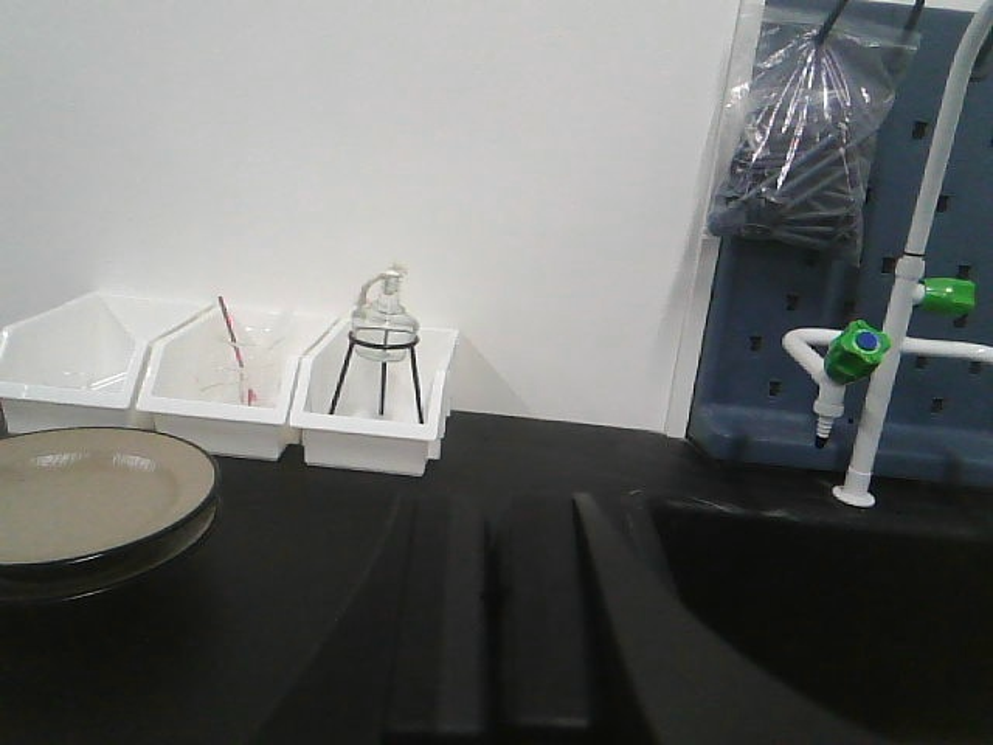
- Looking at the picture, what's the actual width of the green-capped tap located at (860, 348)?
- ~5.5 cm.
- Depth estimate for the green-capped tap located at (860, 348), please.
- ~64.0 cm.
